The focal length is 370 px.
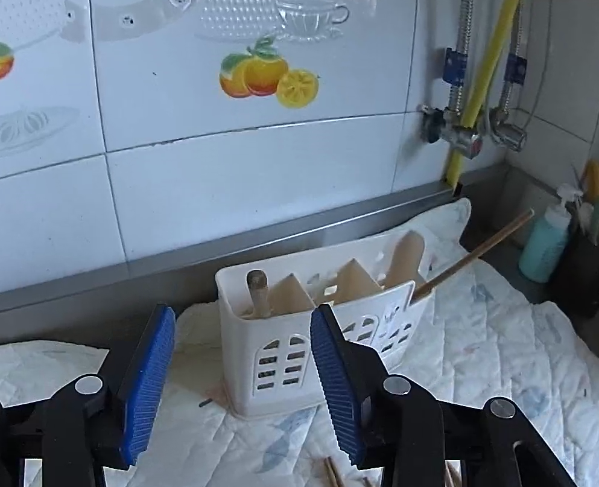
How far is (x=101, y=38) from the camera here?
0.684ft

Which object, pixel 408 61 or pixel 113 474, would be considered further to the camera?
pixel 408 61

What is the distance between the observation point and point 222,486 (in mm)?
263

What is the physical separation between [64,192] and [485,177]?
593 mm

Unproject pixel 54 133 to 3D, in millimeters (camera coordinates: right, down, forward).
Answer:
(-182, -82, 226)

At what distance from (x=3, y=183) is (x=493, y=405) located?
322 millimetres

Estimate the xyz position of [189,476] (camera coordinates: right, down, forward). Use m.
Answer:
(-0.086, 0.203, 0.265)

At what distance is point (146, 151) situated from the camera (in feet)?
0.91

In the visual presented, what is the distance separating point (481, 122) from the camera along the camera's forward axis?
488 mm

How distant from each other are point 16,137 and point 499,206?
28.84 inches

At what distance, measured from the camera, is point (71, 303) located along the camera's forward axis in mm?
284

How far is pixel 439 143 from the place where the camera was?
483 millimetres

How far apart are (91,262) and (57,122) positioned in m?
0.14

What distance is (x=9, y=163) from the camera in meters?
0.21

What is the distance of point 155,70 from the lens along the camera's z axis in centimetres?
24.6

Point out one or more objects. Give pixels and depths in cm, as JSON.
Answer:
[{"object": "long brown wooden chopstick", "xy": [472, 255], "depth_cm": 30.8}]

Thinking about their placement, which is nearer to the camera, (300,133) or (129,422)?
(129,422)
